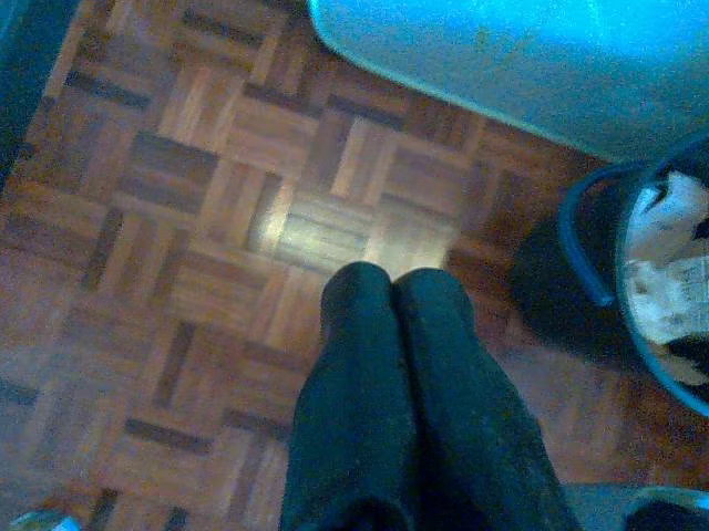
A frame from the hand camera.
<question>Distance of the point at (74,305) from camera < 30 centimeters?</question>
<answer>no</answer>
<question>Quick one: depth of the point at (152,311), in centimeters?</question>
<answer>61.8 centimeters</answer>
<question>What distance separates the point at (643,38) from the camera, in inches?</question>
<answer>18.0 inches</answer>
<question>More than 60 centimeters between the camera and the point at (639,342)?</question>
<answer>no</answer>
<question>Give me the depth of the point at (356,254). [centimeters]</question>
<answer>65.1 centimeters</answer>
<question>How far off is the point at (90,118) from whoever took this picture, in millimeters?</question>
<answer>629 millimeters</answer>
